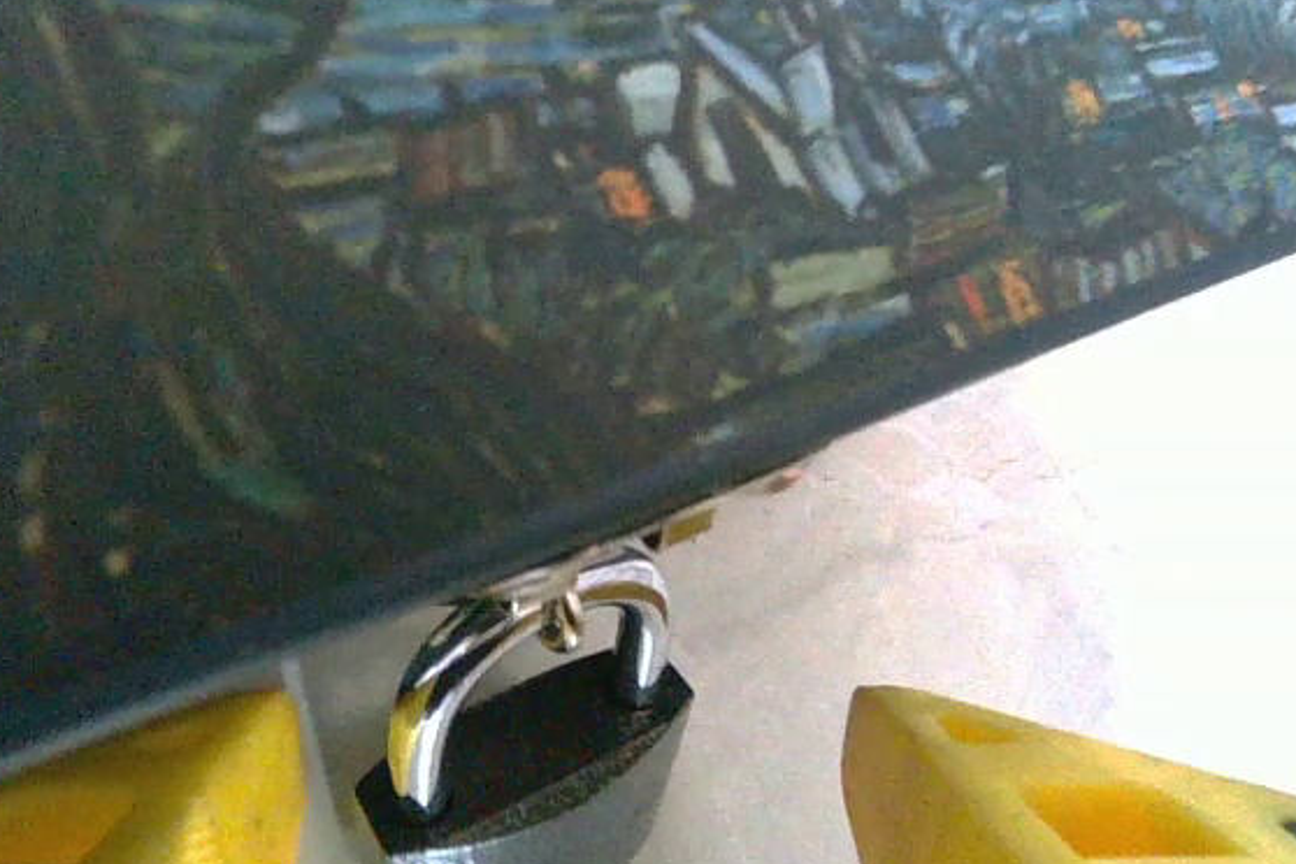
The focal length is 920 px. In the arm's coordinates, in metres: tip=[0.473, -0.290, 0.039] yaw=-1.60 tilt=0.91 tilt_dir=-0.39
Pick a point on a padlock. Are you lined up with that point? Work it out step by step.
Padlock: at (509, 807)
Spot straight below the gripper: (560, 743)
Offset right in the picture ≈ -0.006 m
Offset up in the picture ≈ -0.006 m
Picture right, in the arm's axes = (cos(yaw), sin(yaw)) = (cos(-1.60), sin(-1.60)) = (-0.029, -1.000)
Picture up, in the arm's axes = (-sin(yaw), cos(yaw)) = (1.000, -0.029)
Move = offset right × picture right + offset up × picture up = -0.006 × (-0.029, -1.000) + (-0.006) × (1.000, -0.029) = (-0.006, 0.006) m
New position = tip + move = (0.473, -0.290) + (-0.006, 0.006) = (0.467, -0.284) m
Distance to move = √((-0.006)² + 0.006²) = 0.008 m
Lined up (within 0.02 m)? 0.008 < 0.02, so yes
